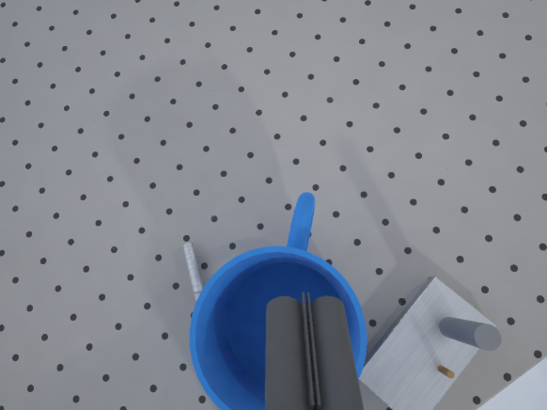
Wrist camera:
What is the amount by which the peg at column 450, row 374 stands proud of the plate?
1.8 cm
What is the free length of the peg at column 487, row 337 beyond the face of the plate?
5.4 cm
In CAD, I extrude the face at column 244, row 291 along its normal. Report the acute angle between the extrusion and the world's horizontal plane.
90°
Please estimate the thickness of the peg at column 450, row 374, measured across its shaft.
0.4 cm
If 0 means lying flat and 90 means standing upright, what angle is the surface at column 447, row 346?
0°
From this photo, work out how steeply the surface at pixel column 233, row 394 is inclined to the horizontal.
90°
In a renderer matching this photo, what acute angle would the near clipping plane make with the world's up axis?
77°
